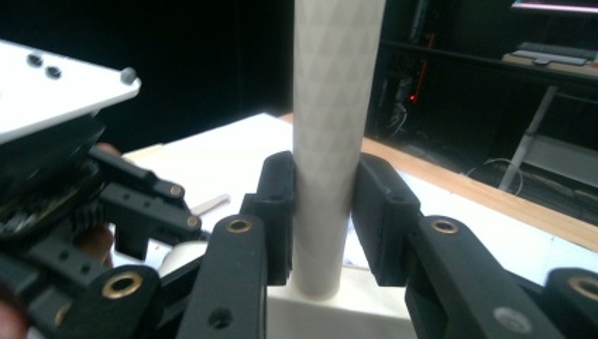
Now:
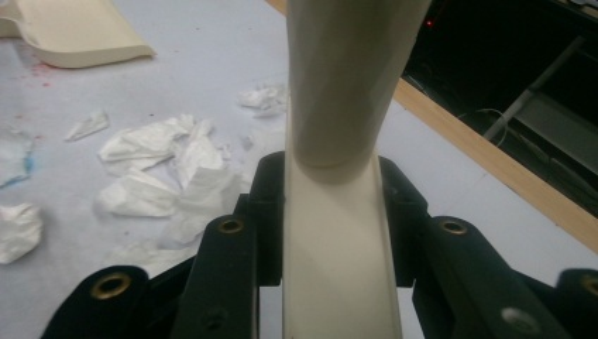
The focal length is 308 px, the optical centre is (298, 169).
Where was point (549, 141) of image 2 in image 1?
[566, 176]
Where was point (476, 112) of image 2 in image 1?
[483, 164]
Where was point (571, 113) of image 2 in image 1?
[576, 147]
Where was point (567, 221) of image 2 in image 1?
out of view
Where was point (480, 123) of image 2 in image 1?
[492, 174]
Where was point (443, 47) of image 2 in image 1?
[432, 114]
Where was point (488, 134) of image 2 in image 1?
[504, 184]
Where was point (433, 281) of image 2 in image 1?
on the gripper
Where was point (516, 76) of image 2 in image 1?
[510, 125]
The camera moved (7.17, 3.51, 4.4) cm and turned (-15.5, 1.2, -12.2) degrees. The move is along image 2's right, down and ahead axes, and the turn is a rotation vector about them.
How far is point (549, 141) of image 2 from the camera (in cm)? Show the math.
Same point in image 1: (566, 176)
Lens distortion: small
With the camera's turn undone = (566, 176) rotated by (15.5, -1.2, 12.2) degrees = (558, 149)
Disparity in x = 558 - 549 = 9 px, too small to triangulate
Depth ≈ 134.9 cm
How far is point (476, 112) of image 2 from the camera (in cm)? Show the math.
Same point in image 1: (483, 164)
Lens distortion: small
With the camera's turn undone = (483, 164) rotated by (15.5, -1.2, 12.2) degrees = (484, 119)
Disparity in x = 484 - 476 = 8 px, too small to triangulate
Depth ≈ 155.8 cm
